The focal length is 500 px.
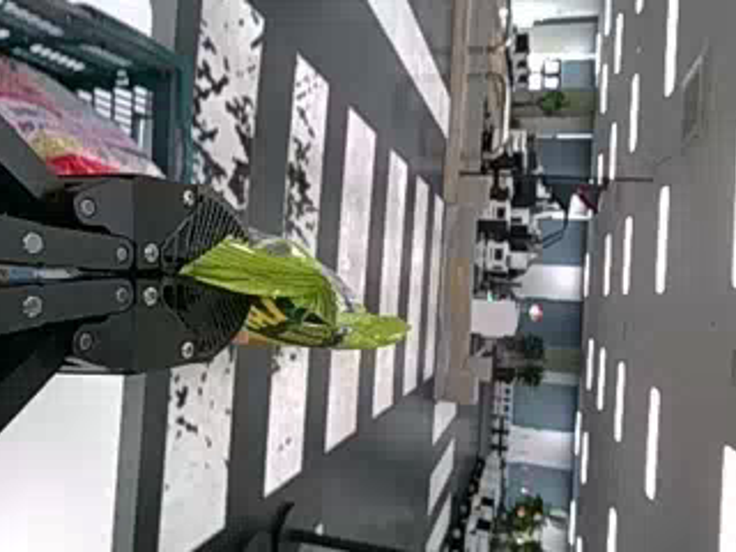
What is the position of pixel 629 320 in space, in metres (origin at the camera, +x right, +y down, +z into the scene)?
(4.061, 0.699, 7.449)

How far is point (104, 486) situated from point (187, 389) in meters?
1.354

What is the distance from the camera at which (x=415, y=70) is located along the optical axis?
4702 mm

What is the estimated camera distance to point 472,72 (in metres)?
6.908

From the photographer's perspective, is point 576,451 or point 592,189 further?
point 576,451

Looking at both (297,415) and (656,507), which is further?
(656,507)

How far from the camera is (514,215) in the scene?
9.674 meters

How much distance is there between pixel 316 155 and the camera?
286.9 cm

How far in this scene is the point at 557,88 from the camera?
45.652ft

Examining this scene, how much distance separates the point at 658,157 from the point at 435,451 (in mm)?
4941

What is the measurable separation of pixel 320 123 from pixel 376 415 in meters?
2.470

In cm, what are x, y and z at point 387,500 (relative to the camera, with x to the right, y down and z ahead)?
(19.3, 211.4, 469.0)

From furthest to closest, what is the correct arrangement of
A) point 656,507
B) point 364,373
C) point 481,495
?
point 481,495 → point 656,507 → point 364,373

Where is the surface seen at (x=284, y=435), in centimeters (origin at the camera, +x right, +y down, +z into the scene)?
(-44.0, 85.1, 269.3)

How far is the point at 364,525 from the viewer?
4088 mm

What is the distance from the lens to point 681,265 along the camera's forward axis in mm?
4930

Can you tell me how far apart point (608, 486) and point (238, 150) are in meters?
8.651

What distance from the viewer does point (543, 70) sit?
14.049 metres

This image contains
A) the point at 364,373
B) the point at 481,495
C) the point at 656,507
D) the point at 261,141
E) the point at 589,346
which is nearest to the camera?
the point at 261,141

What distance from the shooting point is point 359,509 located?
3.979 m

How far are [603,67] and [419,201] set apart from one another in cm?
955.4

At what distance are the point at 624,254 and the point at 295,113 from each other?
7296 mm

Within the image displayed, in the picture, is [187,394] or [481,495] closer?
[187,394]
